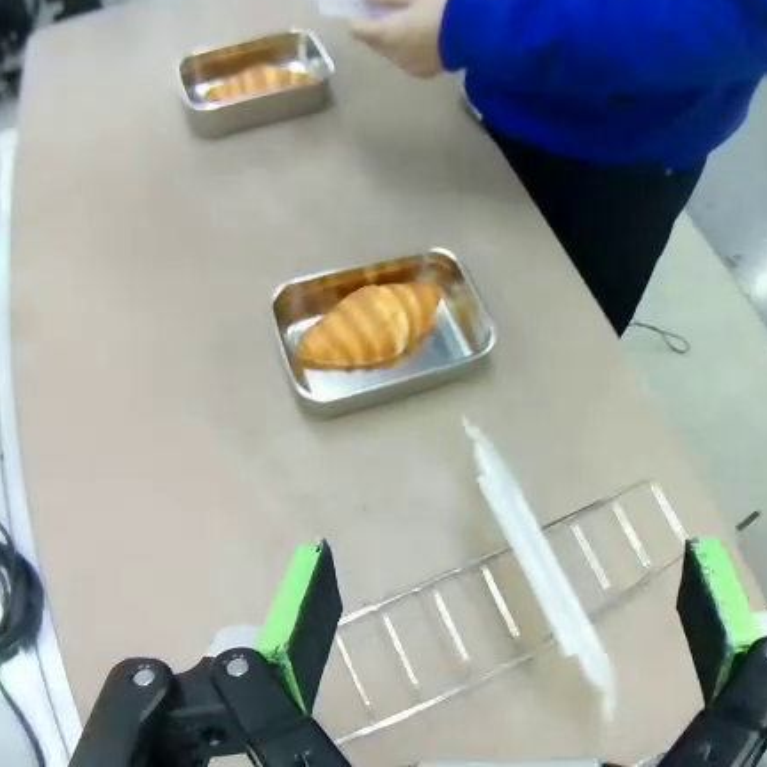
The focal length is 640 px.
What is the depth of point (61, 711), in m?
0.485
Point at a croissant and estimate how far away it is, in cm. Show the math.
Location: (380, 322)
Opposite edges: (310, 329), (432, 323)
Apparent size = sqrt((432 - 310)**2 + (329 - 323)**2) = 122 px
Physical size ~ 11.5 cm
Distance from the camera = focal length * physical size / apparent size = 640 * 11.5 / 122 = 60.3 cm
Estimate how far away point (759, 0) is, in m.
0.430
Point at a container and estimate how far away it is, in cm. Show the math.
Location: (462, 336)
Opposite edges: (283, 357), (481, 300)
Apparent size = sqrt((481 - 283)**2 + (357 - 300)**2) = 206 px
Physical size ~ 19.0 cm
Distance from the camera = focal length * physical size / apparent size = 640 * 19.0 / 206 = 59.0 cm
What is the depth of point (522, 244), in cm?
69.5
